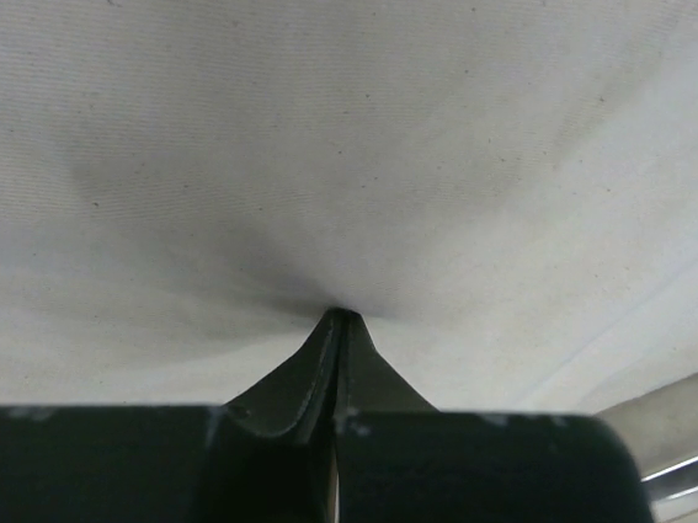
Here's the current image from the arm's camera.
In this picture, how far from the camera is the puckered cloth at (342, 111) in cm? About 9.0 cm
Find the depth of point (433, 36). In cm, please. About 8.1 cm
Depth-wise, how much farther is point (656, 346) than point (368, 190) in cm? About 10.9 cm
how far away is point (529, 47) from the camera in this shot
In cm, please. About 8.6 cm
Could you work out the distance between the puckered cloth at (342, 111) and point (499, 148) in cm? About 3.7 cm
